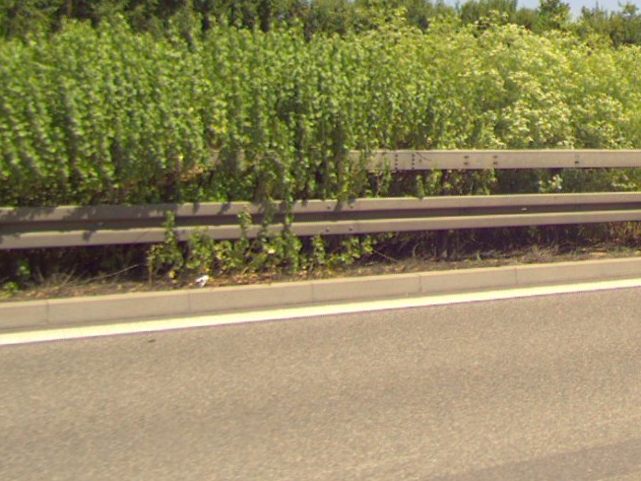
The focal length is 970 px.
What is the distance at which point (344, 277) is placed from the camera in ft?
27.6

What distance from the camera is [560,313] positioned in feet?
24.1

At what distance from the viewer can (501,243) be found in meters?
10.0

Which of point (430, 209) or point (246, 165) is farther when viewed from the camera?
point (430, 209)

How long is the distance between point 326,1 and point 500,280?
1165 inches

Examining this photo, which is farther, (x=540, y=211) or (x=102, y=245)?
(x=540, y=211)

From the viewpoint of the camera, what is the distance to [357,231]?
33.2 ft

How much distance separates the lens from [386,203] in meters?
9.09

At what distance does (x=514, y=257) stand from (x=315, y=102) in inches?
95.1

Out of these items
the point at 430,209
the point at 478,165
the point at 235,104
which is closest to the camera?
the point at 235,104

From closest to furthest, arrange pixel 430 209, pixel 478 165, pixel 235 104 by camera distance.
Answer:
pixel 235 104, pixel 430 209, pixel 478 165

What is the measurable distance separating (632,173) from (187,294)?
5575 millimetres

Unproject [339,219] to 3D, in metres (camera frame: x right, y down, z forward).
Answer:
(0.19, -0.18, 8.83)

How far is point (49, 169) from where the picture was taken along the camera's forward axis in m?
8.02

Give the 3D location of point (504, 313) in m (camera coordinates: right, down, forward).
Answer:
(1.42, 0.55, 7.45)

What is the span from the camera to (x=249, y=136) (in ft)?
27.5

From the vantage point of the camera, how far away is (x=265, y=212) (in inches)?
327

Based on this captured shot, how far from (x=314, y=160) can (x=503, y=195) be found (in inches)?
76.9

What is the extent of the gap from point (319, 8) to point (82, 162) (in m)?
29.8

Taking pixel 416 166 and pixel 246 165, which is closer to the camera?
pixel 246 165

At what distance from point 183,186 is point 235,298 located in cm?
107

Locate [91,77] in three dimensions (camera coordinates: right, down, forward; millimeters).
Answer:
(-1781, -1261, 8148)

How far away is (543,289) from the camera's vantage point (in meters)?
8.35
